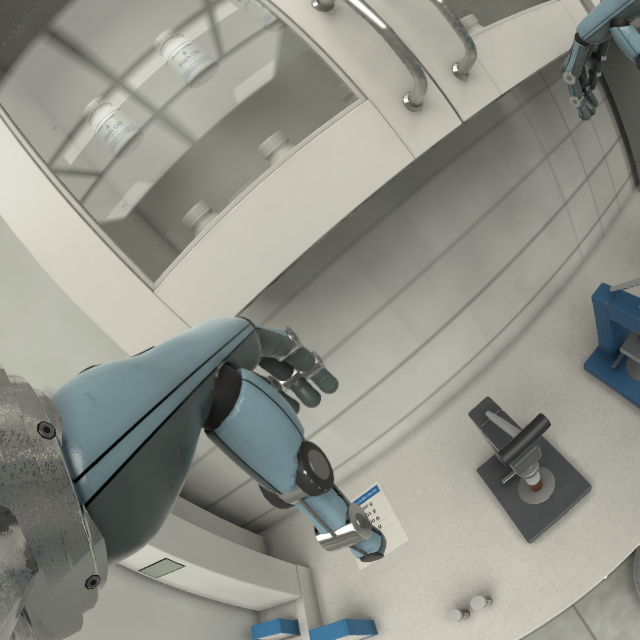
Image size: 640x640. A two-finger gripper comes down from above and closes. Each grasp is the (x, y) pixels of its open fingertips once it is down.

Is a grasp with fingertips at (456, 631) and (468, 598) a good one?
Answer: No

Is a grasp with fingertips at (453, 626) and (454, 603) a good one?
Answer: Yes

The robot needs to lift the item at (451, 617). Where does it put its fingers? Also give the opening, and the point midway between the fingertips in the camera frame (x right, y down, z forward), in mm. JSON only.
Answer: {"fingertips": [[458, 626], [459, 603]], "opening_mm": 48, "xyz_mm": [257, 546, 364]}

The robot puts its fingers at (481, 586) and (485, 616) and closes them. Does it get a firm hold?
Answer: Yes

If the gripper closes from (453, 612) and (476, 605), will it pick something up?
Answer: No

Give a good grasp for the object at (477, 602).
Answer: [[480, 613], [483, 590]]

